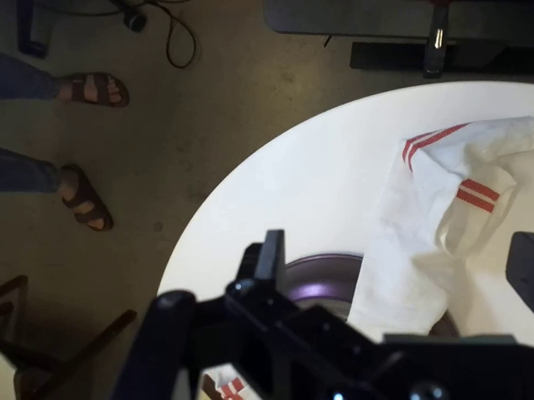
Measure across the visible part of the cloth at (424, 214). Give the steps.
True span ≈ 12.7 cm
Opposite edges: (382, 192), (479, 242)
Span in pixels = √((479 − 382)² + (242 − 192)²) = 109 px
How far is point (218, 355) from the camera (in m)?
0.114
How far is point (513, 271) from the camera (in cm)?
15.8
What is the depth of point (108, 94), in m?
1.503
